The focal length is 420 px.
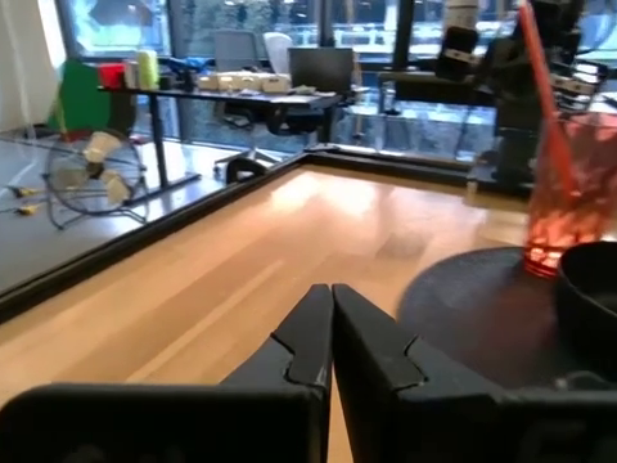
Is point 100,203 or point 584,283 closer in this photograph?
point 584,283

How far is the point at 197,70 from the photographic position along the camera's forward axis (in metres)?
2.808

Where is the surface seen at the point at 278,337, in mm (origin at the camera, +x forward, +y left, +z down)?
(76, 6, 19)

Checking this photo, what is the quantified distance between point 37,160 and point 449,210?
453.9 centimetres

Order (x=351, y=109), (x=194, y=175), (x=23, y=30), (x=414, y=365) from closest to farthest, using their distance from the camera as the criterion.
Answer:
1. (x=414, y=365)
2. (x=351, y=109)
3. (x=194, y=175)
4. (x=23, y=30)

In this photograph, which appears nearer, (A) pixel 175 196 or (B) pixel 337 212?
(B) pixel 337 212

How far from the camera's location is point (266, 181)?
0.753 metres

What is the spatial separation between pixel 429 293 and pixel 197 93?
240.7cm

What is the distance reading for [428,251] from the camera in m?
0.520

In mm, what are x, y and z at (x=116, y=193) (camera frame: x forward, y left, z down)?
(2765, 1317, -259)

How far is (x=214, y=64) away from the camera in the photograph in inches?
126.72

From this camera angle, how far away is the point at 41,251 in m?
2.358

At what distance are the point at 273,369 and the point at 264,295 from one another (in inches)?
14.02

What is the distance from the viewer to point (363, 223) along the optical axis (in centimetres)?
59.9

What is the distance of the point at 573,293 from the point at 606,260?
0.108 meters

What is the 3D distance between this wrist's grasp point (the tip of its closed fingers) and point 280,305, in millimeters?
295

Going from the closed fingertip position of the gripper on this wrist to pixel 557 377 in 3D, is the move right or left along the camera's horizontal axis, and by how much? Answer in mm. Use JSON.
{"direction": "right", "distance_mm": 183}

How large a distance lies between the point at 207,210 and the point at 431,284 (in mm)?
339

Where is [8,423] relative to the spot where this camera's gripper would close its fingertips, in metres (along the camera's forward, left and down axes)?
(-0.075, 0.030, -0.003)

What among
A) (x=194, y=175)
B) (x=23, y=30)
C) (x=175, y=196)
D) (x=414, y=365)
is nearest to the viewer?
(x=414, y=365)

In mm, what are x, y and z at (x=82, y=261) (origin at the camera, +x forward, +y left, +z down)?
(438, 247, 33)

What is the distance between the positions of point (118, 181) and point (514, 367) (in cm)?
285.3

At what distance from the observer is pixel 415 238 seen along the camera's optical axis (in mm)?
552

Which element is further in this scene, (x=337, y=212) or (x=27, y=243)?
(x=27, y=243)

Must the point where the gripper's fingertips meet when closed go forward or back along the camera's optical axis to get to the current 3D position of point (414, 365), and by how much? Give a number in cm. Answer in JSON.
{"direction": "back", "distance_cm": 4.3}

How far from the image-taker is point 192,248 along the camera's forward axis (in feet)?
1.664

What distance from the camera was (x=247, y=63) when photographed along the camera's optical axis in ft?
10.434
